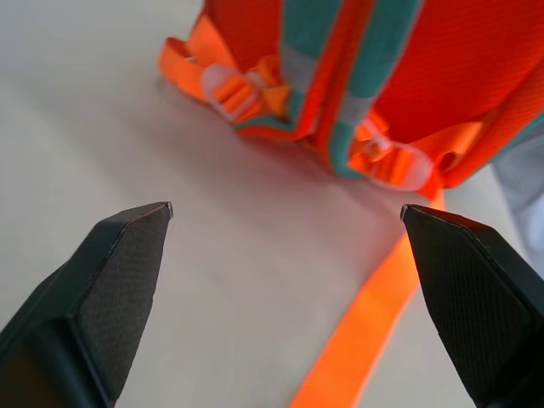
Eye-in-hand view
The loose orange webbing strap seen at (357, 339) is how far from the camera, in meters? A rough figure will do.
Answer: It's roughly 0.15 m from the lens.
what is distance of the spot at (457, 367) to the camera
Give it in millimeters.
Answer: The spot at (457, 367) sits about 72 mm away.
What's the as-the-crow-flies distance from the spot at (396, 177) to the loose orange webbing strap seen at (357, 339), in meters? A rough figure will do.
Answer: That's roughly 0.11 m.
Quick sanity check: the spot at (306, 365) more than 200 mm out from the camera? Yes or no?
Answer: no
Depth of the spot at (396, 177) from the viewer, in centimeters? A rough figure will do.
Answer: Close to 21 cm.
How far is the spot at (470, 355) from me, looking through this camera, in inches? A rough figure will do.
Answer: Roughly 3 in.
